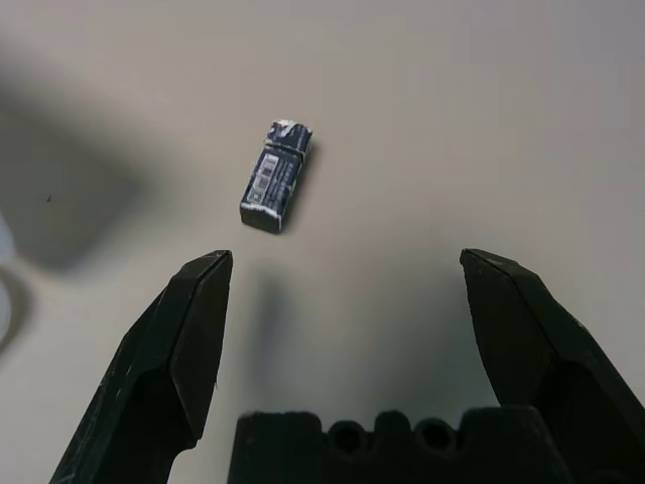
between the spot at <334, 43> and the spot at <389, 317> which is further from camera

The spot at <334, 43>.

Is the separation between the spot at <523, 220> and the camera under 7.4 cm? (Y/N)

N.

how far the spot at <340, 99> from the spot at <523, 220>
Round it.

About 10 cm.

Give me the range from the camera to the spot at <127, 80>. Round it.

About 18 cm.

The spot at <127, 80> is how far from the spot at <473, 452>? Round it.

About 19 cm.

Compare the depth of the spot at <340, 99> and the spot at <473, 452>. Which is farther?

The spot at <340, 99>.

